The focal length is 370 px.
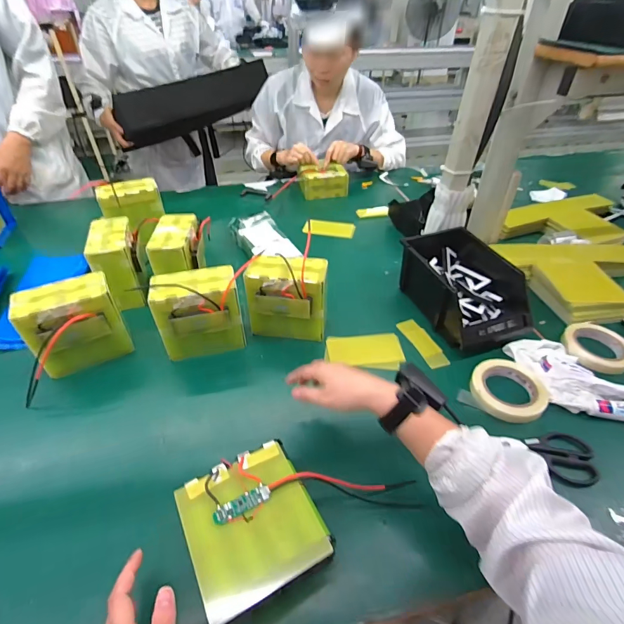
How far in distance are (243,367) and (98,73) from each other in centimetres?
138.8

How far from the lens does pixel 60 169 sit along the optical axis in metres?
1.216

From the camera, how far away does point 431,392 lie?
46.5 centimetres

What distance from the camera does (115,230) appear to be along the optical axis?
2.526 ft

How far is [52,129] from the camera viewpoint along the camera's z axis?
3.934 ft

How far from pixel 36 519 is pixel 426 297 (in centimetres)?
70.3

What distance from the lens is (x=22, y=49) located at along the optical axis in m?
1.045

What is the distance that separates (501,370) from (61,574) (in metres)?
0.702

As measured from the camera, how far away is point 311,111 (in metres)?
1.282

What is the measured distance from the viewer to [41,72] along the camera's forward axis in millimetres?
1091

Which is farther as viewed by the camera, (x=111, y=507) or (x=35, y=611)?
(x=111, y=507)

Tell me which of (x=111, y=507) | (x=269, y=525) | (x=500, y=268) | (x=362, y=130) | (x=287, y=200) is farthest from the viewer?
(x=362, y=130)

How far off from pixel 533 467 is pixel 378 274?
1.798 ft

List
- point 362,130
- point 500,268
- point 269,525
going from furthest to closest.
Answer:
1. point 362,130
2. point 500,268
3. point 269,525

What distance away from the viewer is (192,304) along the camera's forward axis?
2.018 ft

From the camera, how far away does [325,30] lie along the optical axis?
1.062m

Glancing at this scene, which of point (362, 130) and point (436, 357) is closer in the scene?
point (436, 357)

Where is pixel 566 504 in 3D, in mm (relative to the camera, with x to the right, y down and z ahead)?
(261, 198, 381)

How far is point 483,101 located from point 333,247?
1.500 feet

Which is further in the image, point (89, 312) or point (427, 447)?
point (89, 312)

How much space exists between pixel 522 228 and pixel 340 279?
0.626 metres

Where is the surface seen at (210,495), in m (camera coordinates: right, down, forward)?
(-0.118, 0.213, 0.431)

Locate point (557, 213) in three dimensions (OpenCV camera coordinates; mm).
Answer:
(743, -299, 1125)
